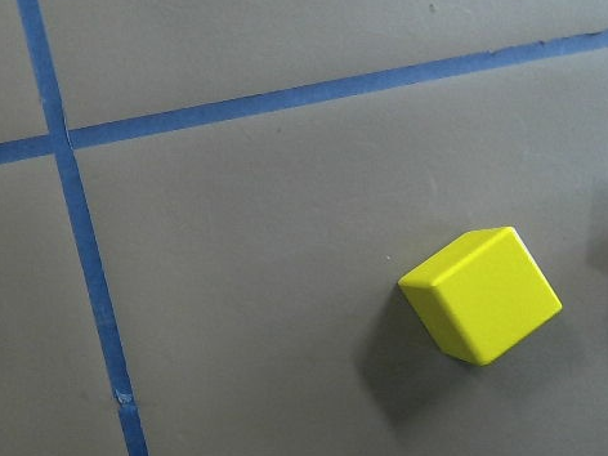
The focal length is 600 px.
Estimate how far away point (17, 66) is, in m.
0.29
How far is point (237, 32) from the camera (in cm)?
30.6
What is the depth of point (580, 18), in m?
0.33
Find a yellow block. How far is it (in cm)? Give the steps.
Pixel: (482, 296)
Opposite edges: (428, 331), (533, 261)
Span in pixels = √((533 − 428)² + (331 − 261)²) = 126 px
Real span ≈ 6.3 cm
Depth = focal length × real span / span in pixels = 600 × 6.3 / 126 = 30.0 cm
